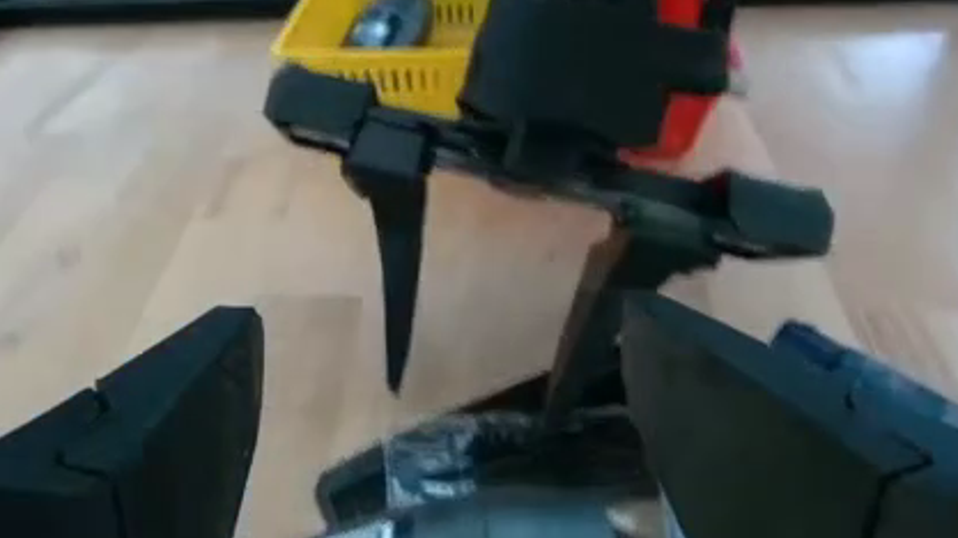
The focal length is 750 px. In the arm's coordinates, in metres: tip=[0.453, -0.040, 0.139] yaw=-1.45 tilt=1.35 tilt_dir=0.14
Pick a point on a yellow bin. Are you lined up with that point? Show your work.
Yellow bin: pixel (412, 70)
Spot straight below the gripper: below the image
Error right in the image: about 0.004 m
Error up in the image: about 0.264 m
Image right, in the arm's axes = (cos(yaw), sin(yaw)) = (cos(-1.45), sin(-1.45)) = (0.121, -0.993)
Image up, in the arm's axes = (-sin(yaw), cos(yaw)) = (0.993, 0.121)
Move = error right * image right + error up * image up = 0.004 * (0.121, -0.993) + 0.264 * (0.993, 0.121) = (0.263, 0.028) m
New position = tip + move = (0.453, -0.040) + (0.263, 0.028) = (0.716, -0.012) m
Length of the move = sqrt(0.263^2 + 0.028^2) = 0.264 m
Lined up (within 0.02 m)? 0.264 >= 0.02, so no
